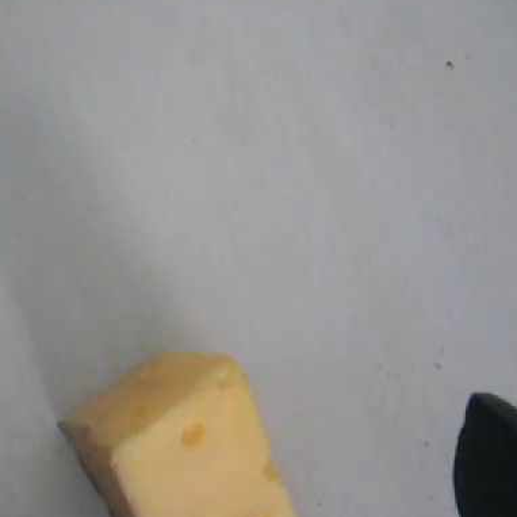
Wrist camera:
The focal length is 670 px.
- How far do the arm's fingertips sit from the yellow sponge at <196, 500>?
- 1.8 cm.
